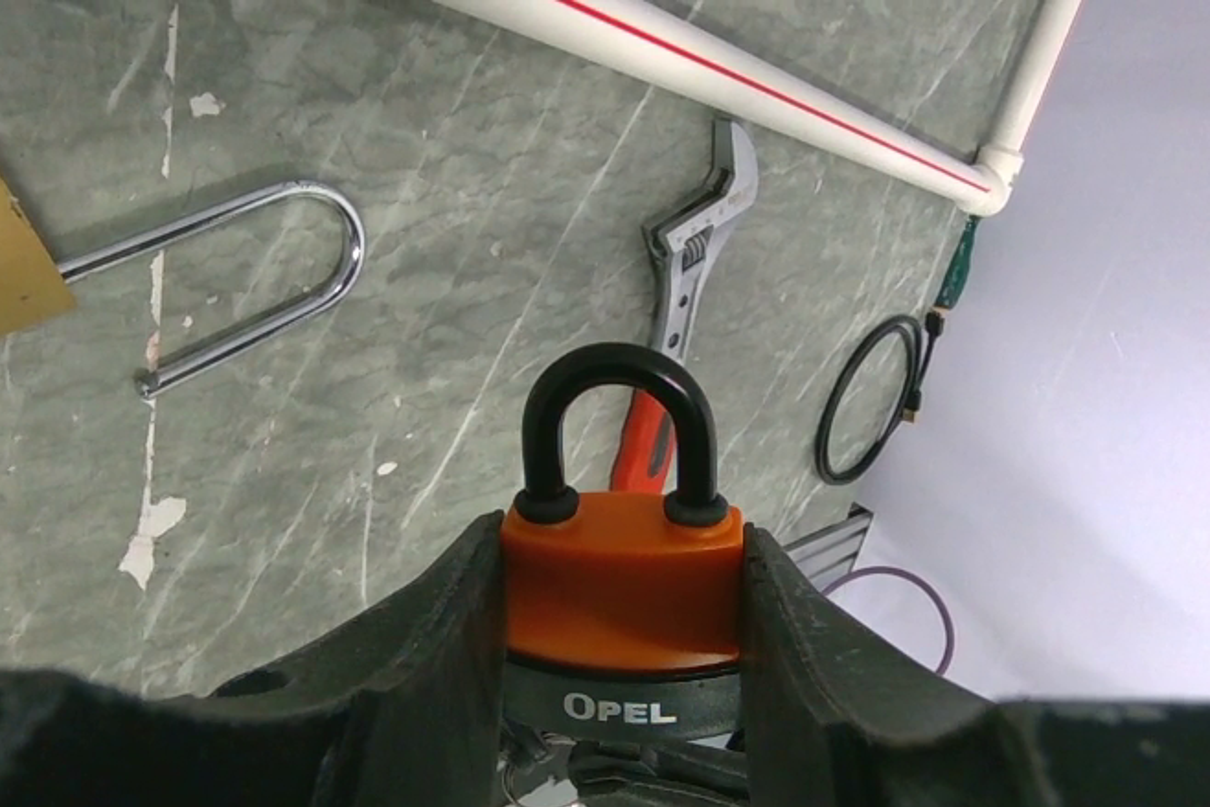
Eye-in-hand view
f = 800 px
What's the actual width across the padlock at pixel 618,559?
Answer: approx. 4.0 cm
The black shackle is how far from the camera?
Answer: approx. 12.5 cm
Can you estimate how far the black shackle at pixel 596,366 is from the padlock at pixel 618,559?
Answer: approx. 3.2 cm
